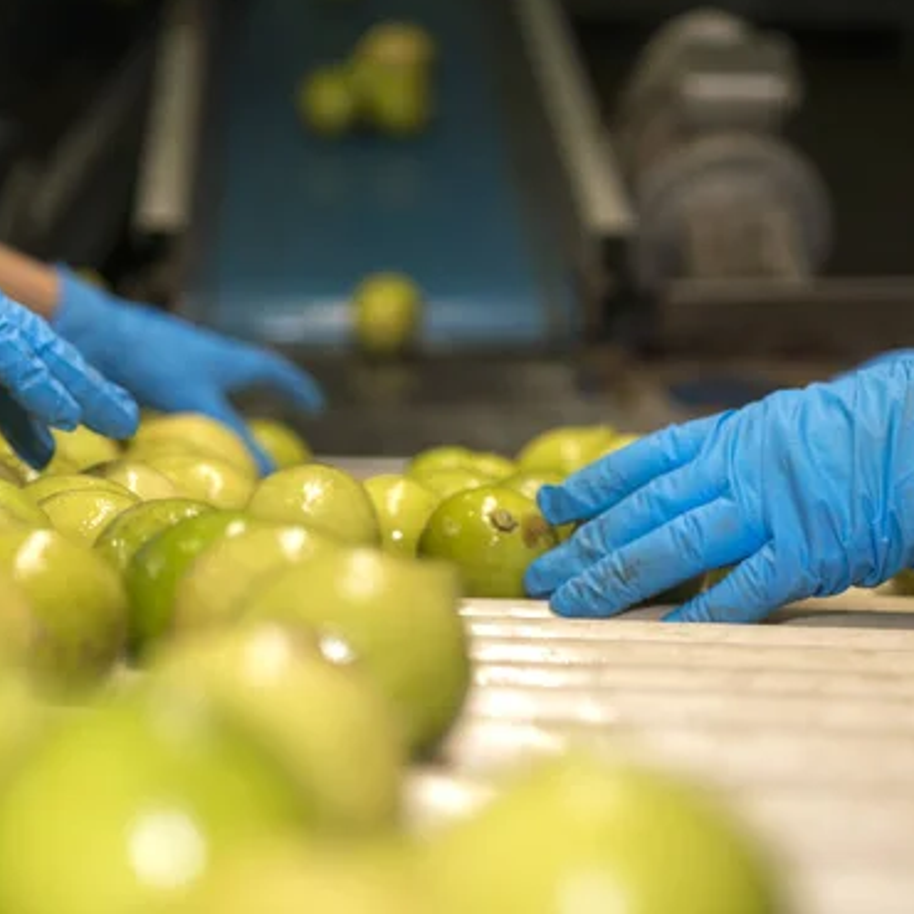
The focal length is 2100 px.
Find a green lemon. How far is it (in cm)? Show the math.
Location: (300, 717)
Endpoints: (198, 636), (398, 796)
Size in pixels = sqrt((398 - 198)**2 + (796 - 636)**2) = 256 px
Real size ~ 6.3 cm
Depth = focal length * real size / size in pixels = 2100 * 6.3 / 256 = 51.7 cm
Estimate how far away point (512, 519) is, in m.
0.80
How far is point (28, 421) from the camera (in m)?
0.93
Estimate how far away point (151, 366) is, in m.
1.12
